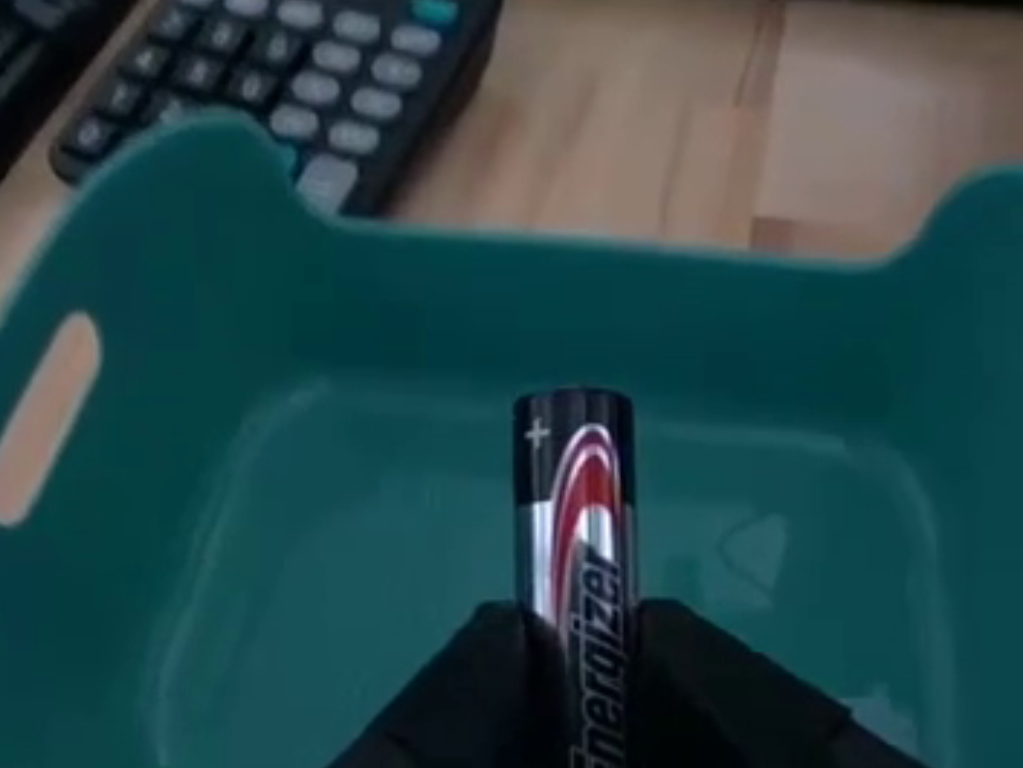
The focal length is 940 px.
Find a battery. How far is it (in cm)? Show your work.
Pixel: (575, 581)
Endpoints: (525, 615), (632, 613)
Size in pixels = √((632 − 525)² + (615 − 613)²) = 107 px
Actual size ≈ 1.1 cm
Depth = focal length × actual size ÷ size in pixels = 940 × 1.1 ÷ 107 = 9.7 cm
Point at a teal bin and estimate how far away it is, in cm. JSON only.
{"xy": [126, 682], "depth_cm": 20.9}
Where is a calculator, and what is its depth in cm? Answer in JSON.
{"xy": [276, 65], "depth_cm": 30.0}
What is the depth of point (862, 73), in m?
0.311
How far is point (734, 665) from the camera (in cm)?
8.6
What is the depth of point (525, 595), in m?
0.100
